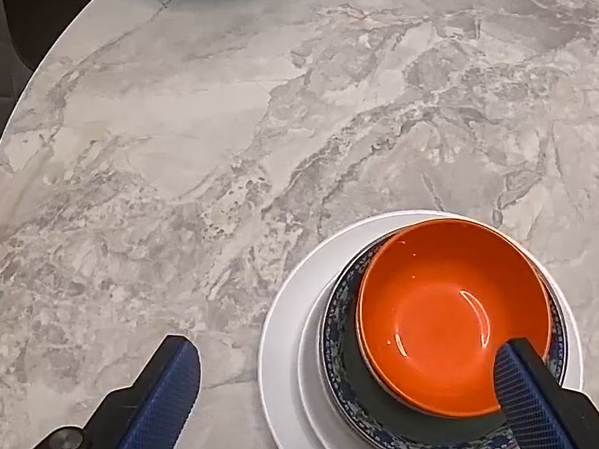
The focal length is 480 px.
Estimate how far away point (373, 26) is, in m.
0.480
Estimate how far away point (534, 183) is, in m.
0.409
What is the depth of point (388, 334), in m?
0.294
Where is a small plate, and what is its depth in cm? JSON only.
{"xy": [405, 433], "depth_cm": 26.7}
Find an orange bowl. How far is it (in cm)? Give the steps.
Pixel: (447, 291)
Endpoints: (388, 388), (512, 243)
Size in the image = sqrt((512 - 388)^2 + (388 - 243)^2) = 191 px
True size: about 12.0 cm
Depth = focal length * true size / size in the image = 480 * 12.0 / 191 = 30.2 cm
